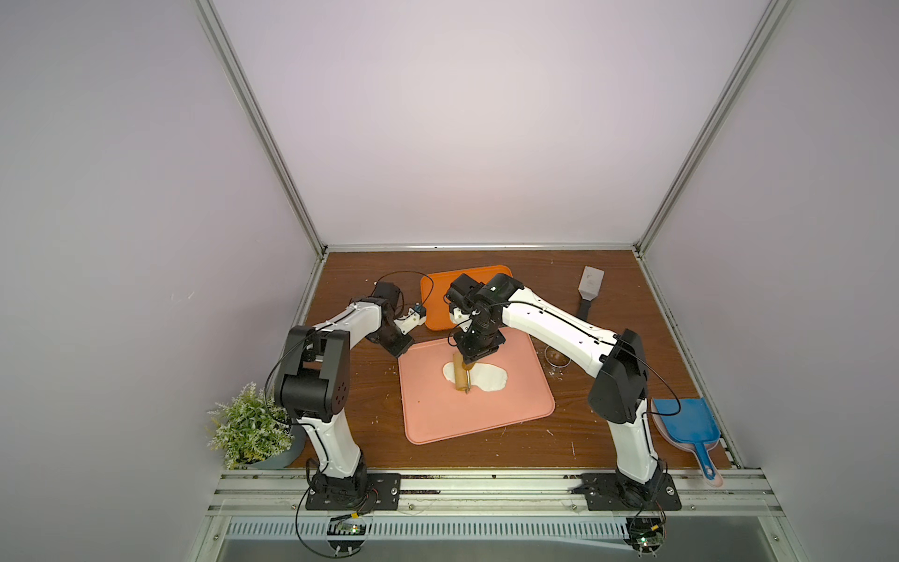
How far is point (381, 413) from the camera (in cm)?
87.2
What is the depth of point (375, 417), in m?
0.86
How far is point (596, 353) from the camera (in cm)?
50.4
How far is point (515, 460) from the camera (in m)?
0.79
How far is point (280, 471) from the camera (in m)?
0.79
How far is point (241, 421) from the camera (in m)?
0.69
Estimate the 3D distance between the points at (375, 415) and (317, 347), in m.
0.39
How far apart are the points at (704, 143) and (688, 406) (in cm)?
70.2
